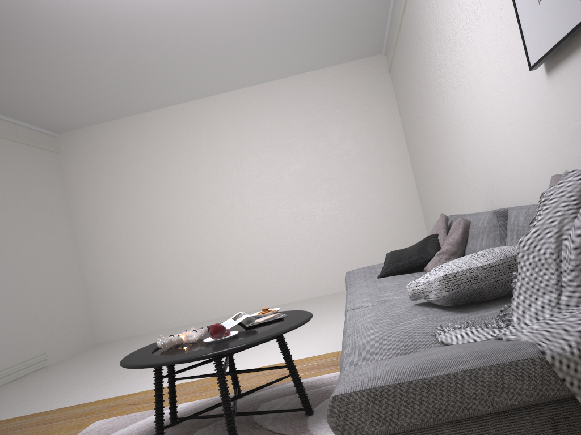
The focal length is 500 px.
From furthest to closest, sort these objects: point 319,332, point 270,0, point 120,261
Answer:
point 120,261, point 270,0, point 319,332

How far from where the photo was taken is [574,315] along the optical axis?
107 cm

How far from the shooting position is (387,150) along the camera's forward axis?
719cm

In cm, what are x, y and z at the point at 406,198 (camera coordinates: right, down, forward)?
(136, -28, 715)

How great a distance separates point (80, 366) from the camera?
18.2 ft

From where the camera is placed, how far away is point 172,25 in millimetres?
5025

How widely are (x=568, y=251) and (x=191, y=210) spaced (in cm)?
662

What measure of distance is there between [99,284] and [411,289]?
6602mm

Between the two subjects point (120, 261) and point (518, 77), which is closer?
point (518, 77)

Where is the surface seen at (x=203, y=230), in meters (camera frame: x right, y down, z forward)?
(-1.56, 0.19, 7.38)

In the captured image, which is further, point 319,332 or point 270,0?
point 270,0

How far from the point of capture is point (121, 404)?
3.37 meters

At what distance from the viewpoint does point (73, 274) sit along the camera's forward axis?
23.8 feet

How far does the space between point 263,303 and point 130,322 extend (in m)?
2.00

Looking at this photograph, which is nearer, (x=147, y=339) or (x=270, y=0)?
(x=270, y=0)

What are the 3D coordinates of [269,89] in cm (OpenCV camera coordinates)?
(-60, -188, 736)

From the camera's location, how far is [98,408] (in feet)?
11.2

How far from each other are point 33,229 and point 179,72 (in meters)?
2.80

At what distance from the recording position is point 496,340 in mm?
1166

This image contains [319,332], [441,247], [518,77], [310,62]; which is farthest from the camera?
[310,62]

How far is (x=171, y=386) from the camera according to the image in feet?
8.53

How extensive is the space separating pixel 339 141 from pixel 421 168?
143cm

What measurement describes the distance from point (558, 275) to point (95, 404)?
131 inches
